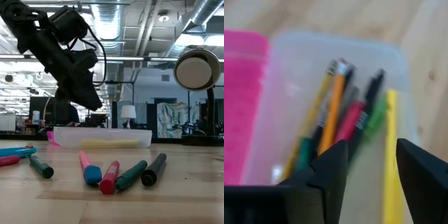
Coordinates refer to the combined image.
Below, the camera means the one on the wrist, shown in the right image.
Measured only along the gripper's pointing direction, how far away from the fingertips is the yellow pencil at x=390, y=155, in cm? 6.5 centimetres.
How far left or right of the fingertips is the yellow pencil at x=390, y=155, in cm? 2.3 centimetres right.
